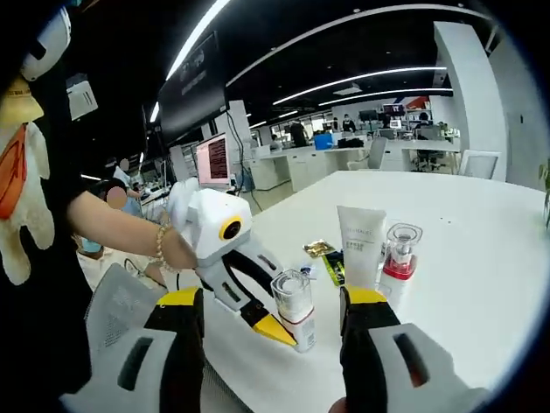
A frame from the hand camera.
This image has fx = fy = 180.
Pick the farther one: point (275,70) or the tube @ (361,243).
Point (275,70).
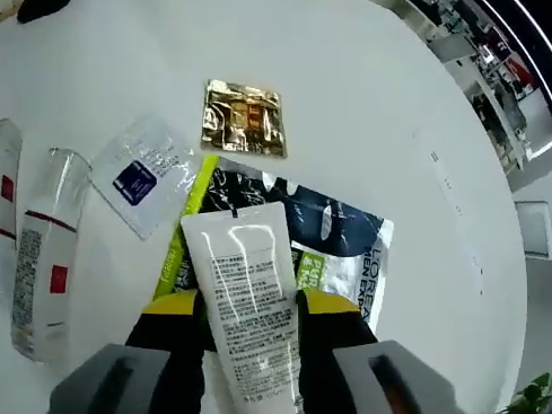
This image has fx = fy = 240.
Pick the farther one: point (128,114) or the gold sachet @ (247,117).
The gold sachet @ (247,117).
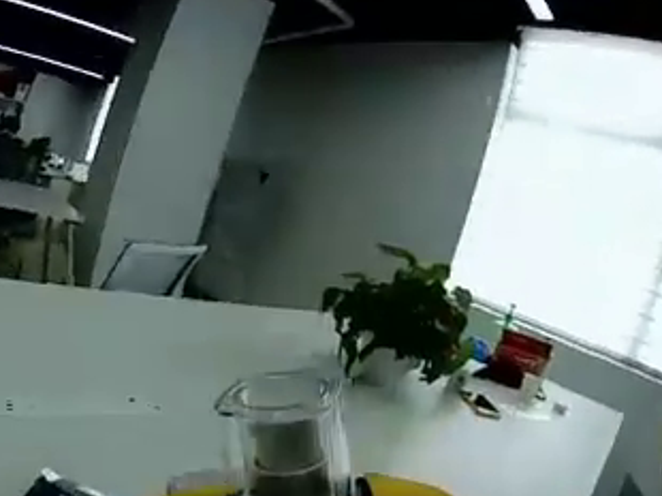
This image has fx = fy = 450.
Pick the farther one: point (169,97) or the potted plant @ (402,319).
Point (169,97).
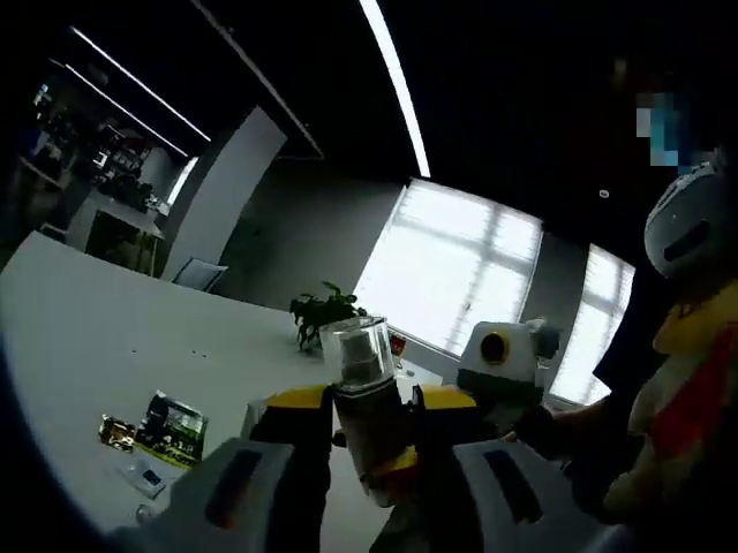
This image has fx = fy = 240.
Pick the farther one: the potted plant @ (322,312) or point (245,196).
Point (245,196).
